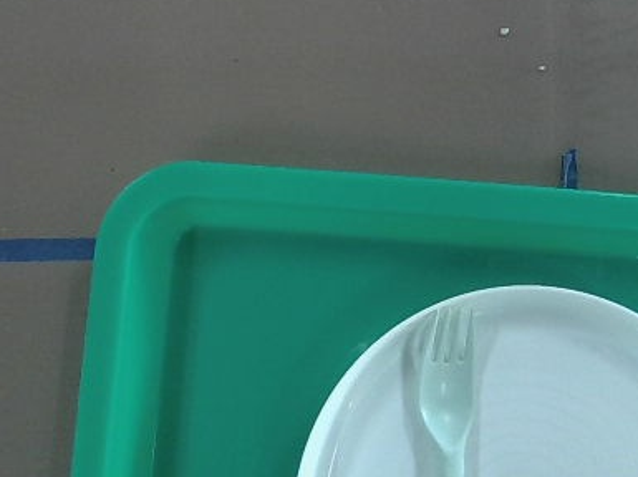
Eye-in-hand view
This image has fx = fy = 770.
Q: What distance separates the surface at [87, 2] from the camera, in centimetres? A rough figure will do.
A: The depth is 34 centimetres.
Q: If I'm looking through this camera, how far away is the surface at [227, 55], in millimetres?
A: 336 millimetres.
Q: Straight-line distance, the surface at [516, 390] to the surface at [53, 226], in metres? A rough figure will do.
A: My estimate is 0.21 metres.
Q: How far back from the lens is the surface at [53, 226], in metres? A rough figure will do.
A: The surface at [53, 226] sits about 0.34 metres away.
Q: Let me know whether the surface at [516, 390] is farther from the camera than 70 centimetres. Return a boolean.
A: false
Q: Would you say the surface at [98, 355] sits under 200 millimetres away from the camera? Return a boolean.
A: false
